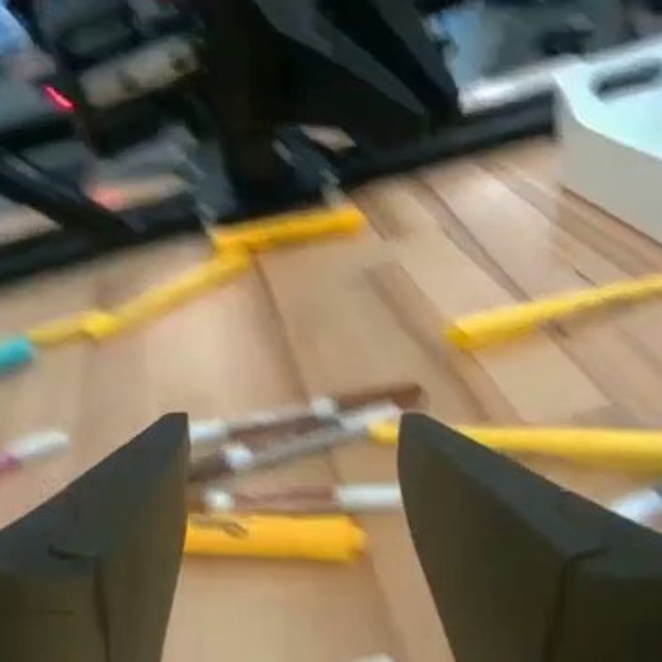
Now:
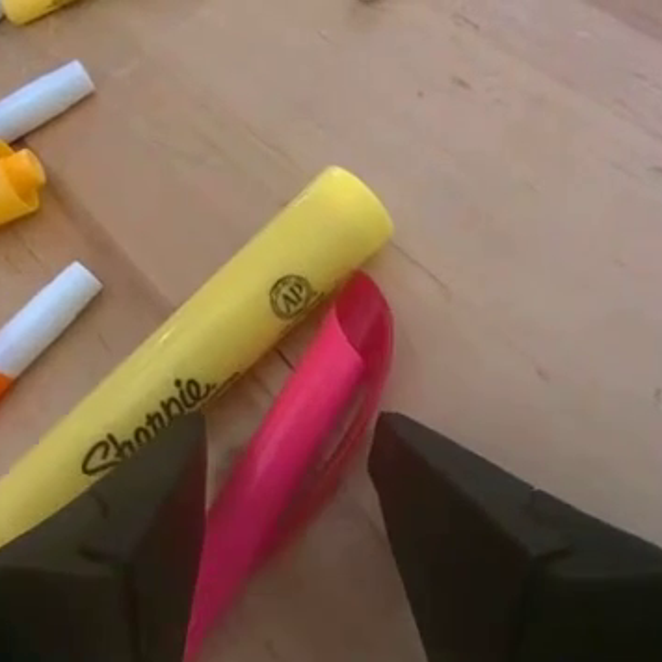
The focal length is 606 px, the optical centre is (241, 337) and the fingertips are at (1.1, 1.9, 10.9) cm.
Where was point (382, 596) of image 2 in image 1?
out of view
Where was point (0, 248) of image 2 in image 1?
[322, 572]
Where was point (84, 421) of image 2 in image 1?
out of view
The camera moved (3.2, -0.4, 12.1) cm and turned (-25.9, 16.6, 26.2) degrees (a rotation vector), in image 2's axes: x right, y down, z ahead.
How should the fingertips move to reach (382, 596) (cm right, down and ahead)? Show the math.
In image 1: out of view, so can't triangulate
Depth by eye ≈ 10.4 cm
Right of the camera = (x - centre x) * depth / focal length = (382 - 241) * 10.4 / 606 = 2.4 cm
Down from the camera = (y - centre y) * depth / focal length = (596 - 337) * 10.4 / 606 = 4.4 cm
From the fingertips = (right, down, depth) - fingertips = (2.4, 4.4, 10.4) - (1.1, 1.9, 10.9) = (1.3, 2.5, -0.5) cm
Would closing now pinch that exact spot? no
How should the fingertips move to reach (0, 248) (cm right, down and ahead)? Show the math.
In image 1: (322, 572)
Lens distortion: small
Corrected for the turn = (322, 572) rotated by (25.9, -16.6, -26.2) degrees = (178, 277)
Shift in x = 178 - 0 = 178 px
Pixels from centre = 178 - 241 = -63 px
Depth = (focal length * move right - pixels from centre * move ahead) / shift = (606 * 3.2 - (-63) * 12.1) / 178 = (1939.2 - (-762.3)) / 178 = 2701.5 / 178 = 15.2 cm
Right of the camera = (x - centre x) * depth / focal length = (0 - 241) * 15.2 / 606 = -6.0 cm
Down from the camera = (y - centre y) * depth / focal length = (248 - 337) * 15.2 / 606 = -2.2 cm
From the fingertips = (right, down, depth) - fingertips = (-6.0, -2.2, 15.2) - (1.1, 1.9, 10.9) = (-7.1, -4.1, 4.3) cm
Would closing now pinch that exact spot? no
